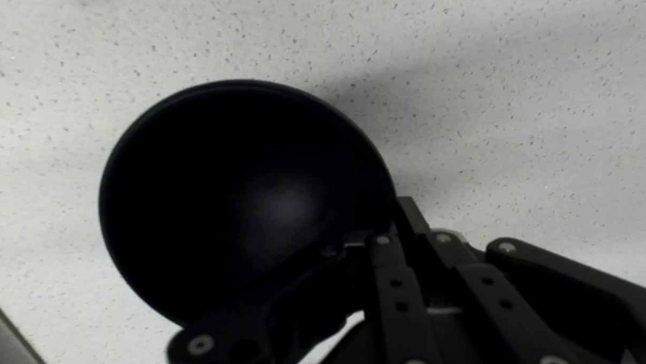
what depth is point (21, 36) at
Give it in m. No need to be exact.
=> 0.23m
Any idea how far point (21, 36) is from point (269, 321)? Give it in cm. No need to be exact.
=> 25cm
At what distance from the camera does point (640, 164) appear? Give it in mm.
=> 334mm
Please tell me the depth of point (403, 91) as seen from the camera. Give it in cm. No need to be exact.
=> 28cm
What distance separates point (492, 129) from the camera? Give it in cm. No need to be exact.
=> 30cm
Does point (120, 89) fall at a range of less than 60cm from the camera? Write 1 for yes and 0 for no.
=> 1
